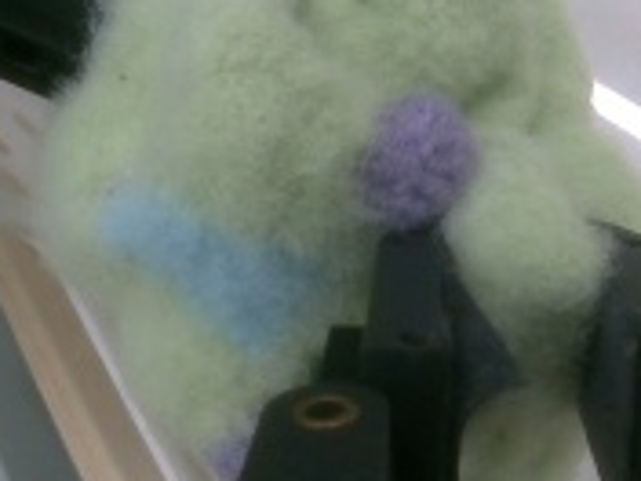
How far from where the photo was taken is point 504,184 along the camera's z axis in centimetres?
8.9

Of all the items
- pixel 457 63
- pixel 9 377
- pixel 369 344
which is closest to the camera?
pixel 369 344

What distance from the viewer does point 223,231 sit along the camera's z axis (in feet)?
0.30

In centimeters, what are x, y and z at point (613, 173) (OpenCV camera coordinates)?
(3.9, -0.9, 10.2)

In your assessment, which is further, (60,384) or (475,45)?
(60,384)

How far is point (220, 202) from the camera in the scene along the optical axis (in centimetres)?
9.1

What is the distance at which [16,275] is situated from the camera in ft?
0.80

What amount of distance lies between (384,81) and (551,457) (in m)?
0.05

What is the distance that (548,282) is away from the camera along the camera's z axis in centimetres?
8.2

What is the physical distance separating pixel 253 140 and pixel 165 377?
1.20 inches

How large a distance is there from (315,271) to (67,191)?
1.21 inches

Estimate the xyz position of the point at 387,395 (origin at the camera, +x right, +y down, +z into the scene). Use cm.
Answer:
(0.6, 1.4, 7.0)

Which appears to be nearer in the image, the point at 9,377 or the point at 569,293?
the point at 569,293

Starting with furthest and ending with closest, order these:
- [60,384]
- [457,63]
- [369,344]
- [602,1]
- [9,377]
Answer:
[60,384] → [602,1] → [9,377] → [457,63] → [369,344]

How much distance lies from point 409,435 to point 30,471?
0.07 metres

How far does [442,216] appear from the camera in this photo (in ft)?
0.29

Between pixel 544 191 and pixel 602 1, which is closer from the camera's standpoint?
pixel 544 191

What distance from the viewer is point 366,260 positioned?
9.2 centimetres

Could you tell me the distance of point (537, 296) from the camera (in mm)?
82

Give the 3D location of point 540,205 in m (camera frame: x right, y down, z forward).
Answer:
(0.025, -0.004, 0.086)

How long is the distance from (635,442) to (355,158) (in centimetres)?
4.1

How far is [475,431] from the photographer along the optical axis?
0.295 feet
